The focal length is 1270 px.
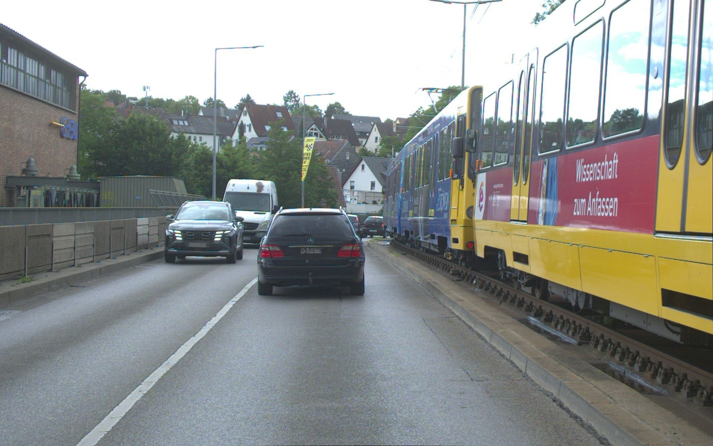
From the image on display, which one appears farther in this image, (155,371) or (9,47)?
(9,47)

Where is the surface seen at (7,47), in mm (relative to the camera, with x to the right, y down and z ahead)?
(-15012, -7357, 55184)

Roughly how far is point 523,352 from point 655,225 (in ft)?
10.7

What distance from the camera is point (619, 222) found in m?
10.4

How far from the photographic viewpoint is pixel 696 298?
823 cm

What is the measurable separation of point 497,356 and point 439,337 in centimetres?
198

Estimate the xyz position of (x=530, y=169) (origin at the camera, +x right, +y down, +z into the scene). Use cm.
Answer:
(219, -60, 1584)

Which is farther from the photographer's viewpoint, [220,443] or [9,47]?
[9,47]

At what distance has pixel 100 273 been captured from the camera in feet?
82.3

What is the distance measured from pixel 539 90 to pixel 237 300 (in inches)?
281

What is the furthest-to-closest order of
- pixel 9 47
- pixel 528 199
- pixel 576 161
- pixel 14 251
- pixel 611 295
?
pixel 9 47, pixel 14 251, pixel 528 199, pixel 576 161, pixel 611 295

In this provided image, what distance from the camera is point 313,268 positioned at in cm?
1987

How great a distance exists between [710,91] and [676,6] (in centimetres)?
175

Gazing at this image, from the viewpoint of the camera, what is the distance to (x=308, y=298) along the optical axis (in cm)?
2127

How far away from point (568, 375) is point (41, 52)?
5443 cm

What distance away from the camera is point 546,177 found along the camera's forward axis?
14.2 meters

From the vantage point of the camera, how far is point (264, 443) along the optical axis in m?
8.37

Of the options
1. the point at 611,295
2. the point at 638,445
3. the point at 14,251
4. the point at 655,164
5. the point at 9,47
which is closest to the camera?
the point at 638,445

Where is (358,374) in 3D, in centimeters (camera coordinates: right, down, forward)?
(4, 142, 1165)

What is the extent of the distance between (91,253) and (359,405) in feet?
57.9

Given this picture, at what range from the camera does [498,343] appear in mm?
13909

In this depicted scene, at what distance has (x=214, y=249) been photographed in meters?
33.5

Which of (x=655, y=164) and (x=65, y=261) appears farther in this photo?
(x=65, y=261)
